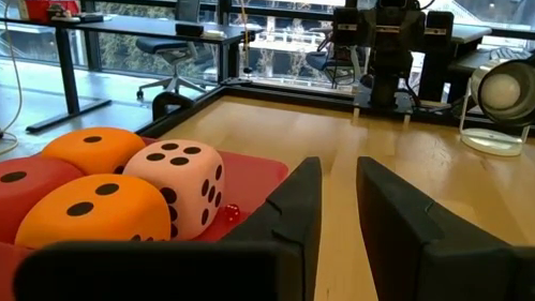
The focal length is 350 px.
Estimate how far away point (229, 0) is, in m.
3.380
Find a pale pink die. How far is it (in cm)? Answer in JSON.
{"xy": [178, 165], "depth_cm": 30.4}
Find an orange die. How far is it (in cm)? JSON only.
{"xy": [98, 149], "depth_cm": 32.3}
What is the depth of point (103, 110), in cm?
316.4
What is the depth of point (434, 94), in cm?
116.0
